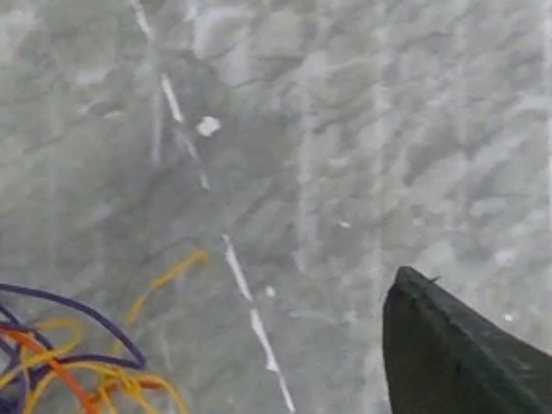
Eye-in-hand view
closer: point [243, 201] or point [416, 311]	point [416, 311]
point [275, 43] depth estimate (inches)	12
depth at point [323, 156] (inches)	12
